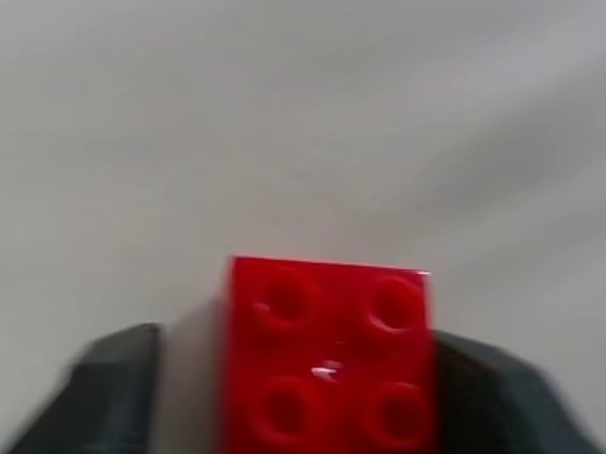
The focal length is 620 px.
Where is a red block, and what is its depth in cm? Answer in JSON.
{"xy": [329, 367], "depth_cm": 9.1}
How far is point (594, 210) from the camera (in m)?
0.123
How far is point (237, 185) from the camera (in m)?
0.113
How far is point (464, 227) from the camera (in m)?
0.117
